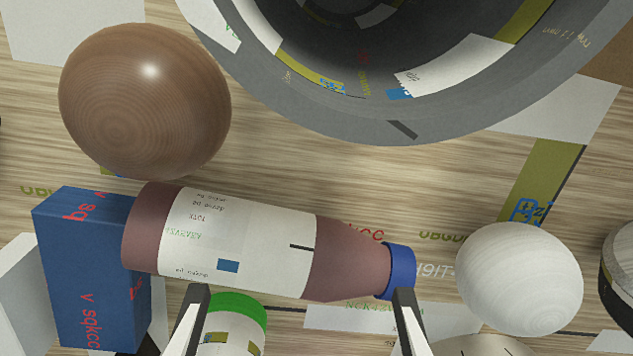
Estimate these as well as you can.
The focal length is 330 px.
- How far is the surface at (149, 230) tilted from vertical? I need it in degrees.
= 56
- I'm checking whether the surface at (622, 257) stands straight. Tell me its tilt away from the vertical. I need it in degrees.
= 0
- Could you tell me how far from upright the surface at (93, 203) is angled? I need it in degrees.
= 0
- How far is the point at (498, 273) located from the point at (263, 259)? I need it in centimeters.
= 10.8
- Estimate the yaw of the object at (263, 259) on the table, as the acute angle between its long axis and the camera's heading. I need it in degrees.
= 71
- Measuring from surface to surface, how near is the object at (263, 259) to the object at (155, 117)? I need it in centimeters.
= 1.3
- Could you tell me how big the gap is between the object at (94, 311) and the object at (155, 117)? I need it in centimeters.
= 3.5
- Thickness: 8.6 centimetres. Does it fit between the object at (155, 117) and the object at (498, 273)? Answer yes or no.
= yes
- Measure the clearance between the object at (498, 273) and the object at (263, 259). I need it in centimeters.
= 2.5
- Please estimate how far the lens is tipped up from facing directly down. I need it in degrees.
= 28
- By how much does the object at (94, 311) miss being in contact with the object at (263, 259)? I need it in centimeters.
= 0.4
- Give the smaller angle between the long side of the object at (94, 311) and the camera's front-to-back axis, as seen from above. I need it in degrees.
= 16
